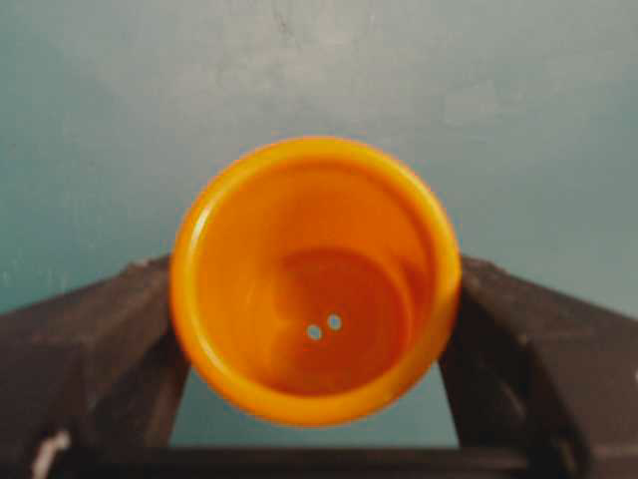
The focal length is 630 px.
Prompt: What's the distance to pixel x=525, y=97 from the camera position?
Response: 0.267 metres

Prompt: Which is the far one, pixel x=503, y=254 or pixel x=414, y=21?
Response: pixel x=414, y=21

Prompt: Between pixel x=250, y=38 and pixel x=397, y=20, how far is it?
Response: 0.068 metres

